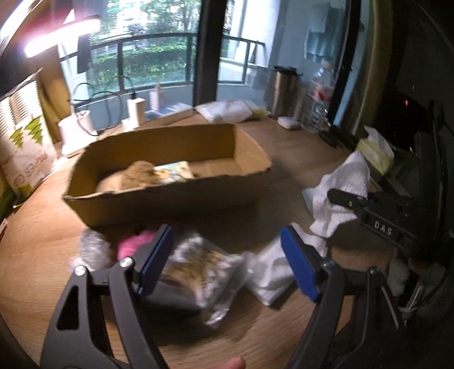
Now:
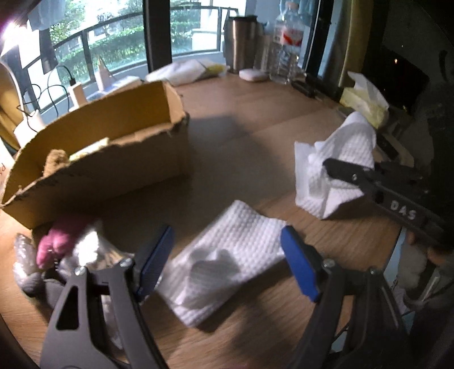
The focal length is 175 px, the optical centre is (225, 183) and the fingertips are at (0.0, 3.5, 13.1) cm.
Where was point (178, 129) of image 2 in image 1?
[267, 172]
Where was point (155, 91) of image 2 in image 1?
[227, 131]
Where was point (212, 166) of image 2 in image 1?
[272, 198]
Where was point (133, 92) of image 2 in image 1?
[209, 127]
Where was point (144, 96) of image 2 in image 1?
[218, 133]
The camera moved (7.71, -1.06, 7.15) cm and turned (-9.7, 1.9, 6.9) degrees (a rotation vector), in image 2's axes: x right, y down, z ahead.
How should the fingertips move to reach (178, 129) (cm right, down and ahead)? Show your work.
Match in image 1: (267, 172)
Lens distortion: small
With the camera's turn undone = (267, 172) rotated by (9.7, -1.9, -6.9) degrees = (259, 137)
Parallax in x = 259 - 178 = 81 px
Pixels from centre = 259 - 225 = 34 px
Depth = (focal length * move right - pixels from centre * move ahead) / parallax = (175 * 7.71 - 34 * 7.15) / 81 = (1349.25 - 243.1) / 81 = 1106.15 / 81 = 13.7 cm
Right of the camera ≈ -3.9 cm
Down from the camera ≈ -4.5 cm
From the fingertips = (right, down, depth) - fingertips = (-3.9, -4.5, 13.7) - (0.0, 3.5, 13.1) = (-3.9, -8.0, 0.6) cm
Between the fingers? no
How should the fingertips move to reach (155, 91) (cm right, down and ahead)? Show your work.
Match in image 1: (227, 131)
Lens distortion: too large to triangulate
Estimated depth ≈ 20.2 cm
Right of the camera ≈ -9.6 cm
Down from the camera ≈ -12.6 cm
From the fingertips = (right, down, depth) - fingertips = (-9.6, -12.6, 20.2) - (0.0, 3.5, 13.1) = (-9.6, -16.1, 7.1) cm
Between the fingers? no
